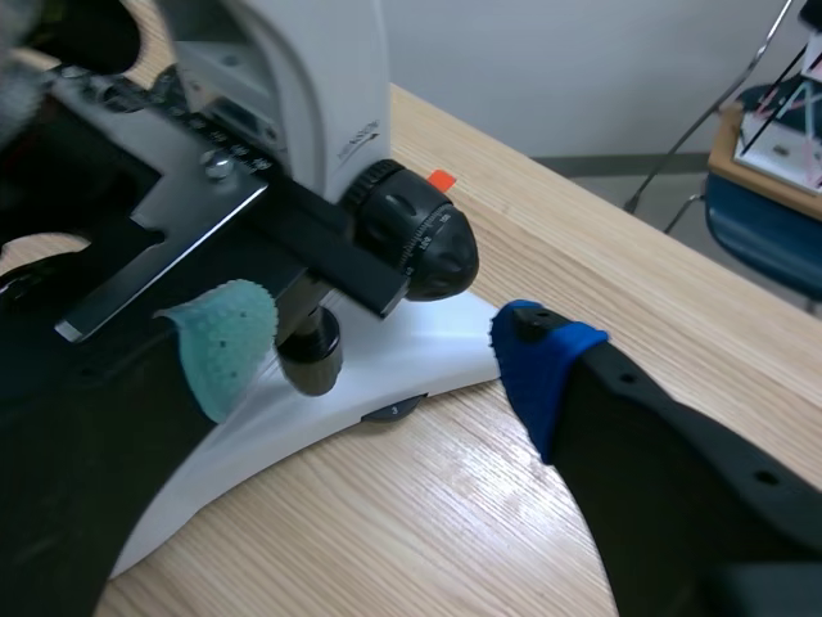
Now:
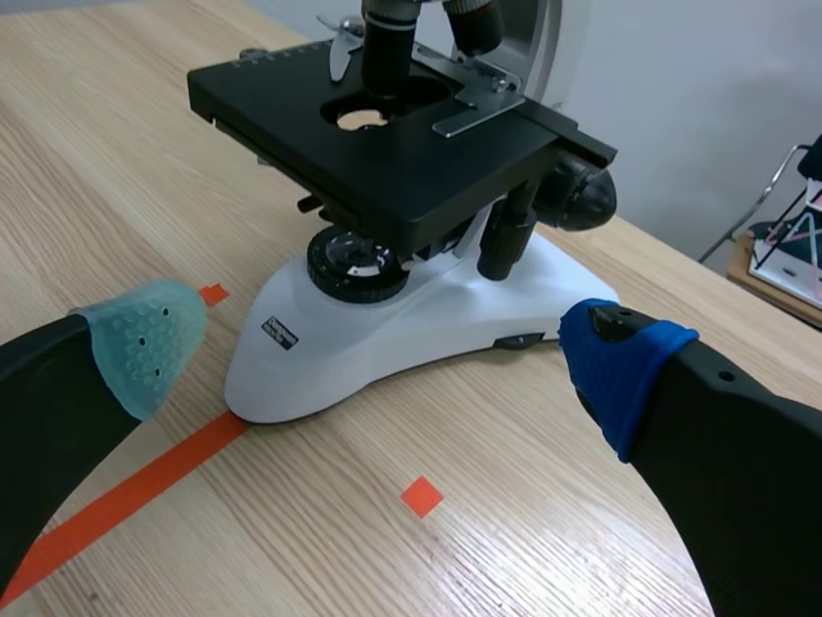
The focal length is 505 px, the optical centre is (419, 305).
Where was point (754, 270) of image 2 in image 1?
[740, 156]
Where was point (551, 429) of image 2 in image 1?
[435, 518]
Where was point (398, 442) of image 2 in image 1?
[243, 576]
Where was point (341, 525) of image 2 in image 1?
out of view
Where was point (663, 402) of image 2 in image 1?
on the gripper
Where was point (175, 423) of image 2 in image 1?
out of view
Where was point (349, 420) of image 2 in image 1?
[183, 556]
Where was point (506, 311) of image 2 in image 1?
[361, 393]
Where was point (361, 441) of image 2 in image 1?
[197, 584]
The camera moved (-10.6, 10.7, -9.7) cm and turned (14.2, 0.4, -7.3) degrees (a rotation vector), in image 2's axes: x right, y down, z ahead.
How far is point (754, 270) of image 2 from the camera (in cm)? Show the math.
Match in image 1: (740, 156)
Lens distortion: small
With the camera's turn undone = (740, 156) rotated by (-14.2, -0.4, 7.3) degrees = (733, 325)
Parallax in y = 325 - 270 = 55 px
Pixels from centre = 325 - 305 = 20 px
Depth = (focal length * move down - pixels from centre * move ahead) / parallax = (505 * 10.7 - 20 * (-9.7)) / 55 = (5403.5 - (-194)) / 55 = 5597.5 / 55 = 101.8 cm
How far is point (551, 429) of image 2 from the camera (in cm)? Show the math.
Match in image 1: (435, 518)
Lens distortion: small
With the camera's turn undone = (435, 518) rotated by (-14.2, -0.4, 7.3) degrees = (393, 686)
Parallax in y = 686 - 429 = 257 px
Pixels from centre = 686 - 305 = 381 px
Depth = (focal length * move down - pixels from centre * move ahead) / parallax = (505 * 10.7 - 381 * (-9.7)) / 257 = (5403.5 - (-3695.7)) / 257 = 9099.2 / 257 = 35.4 cm
